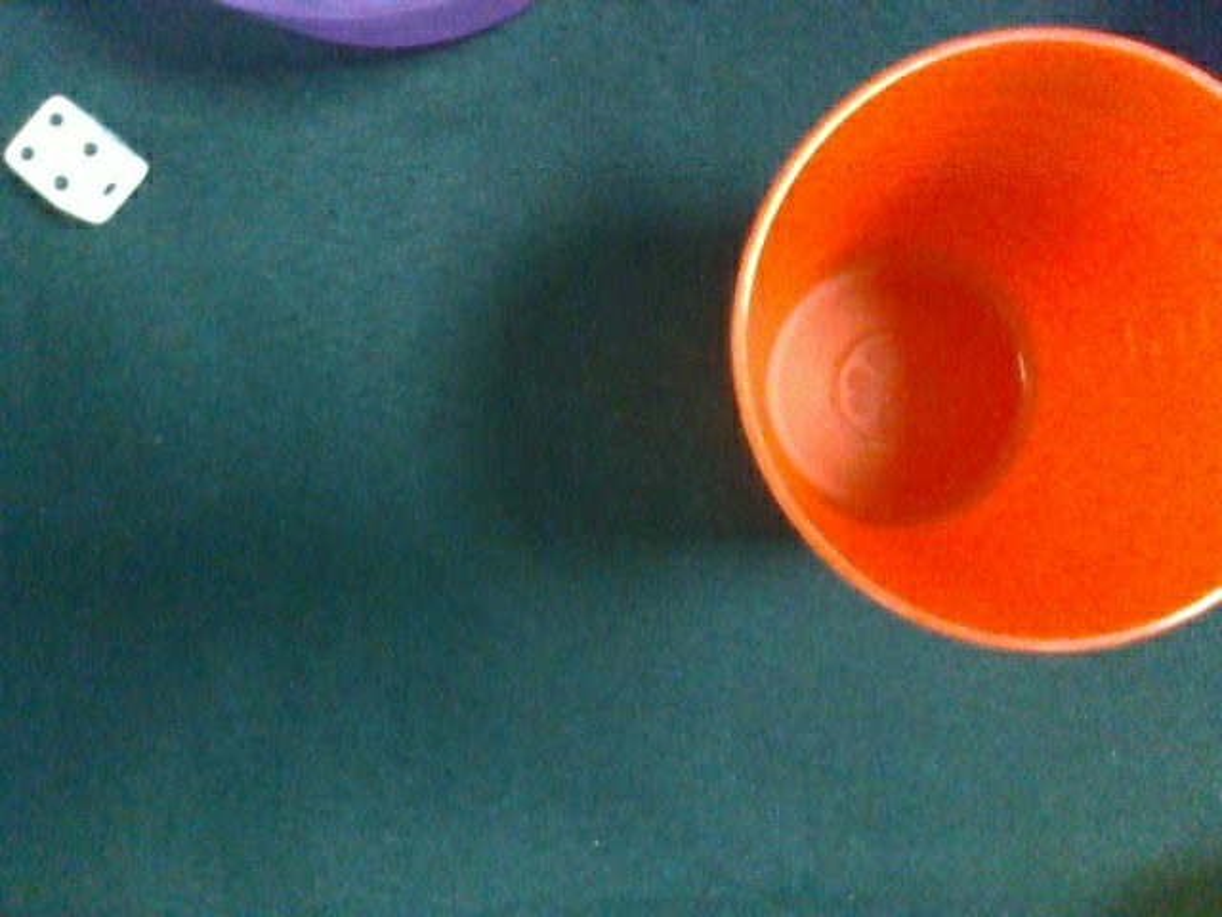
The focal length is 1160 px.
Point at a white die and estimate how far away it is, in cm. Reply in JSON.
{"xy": [77, 161], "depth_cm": 21.6}
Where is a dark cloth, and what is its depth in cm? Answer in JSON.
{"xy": [382, 633], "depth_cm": 23.0}
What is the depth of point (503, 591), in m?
0.23
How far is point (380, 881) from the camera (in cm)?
23.0
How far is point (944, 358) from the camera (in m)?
0.23
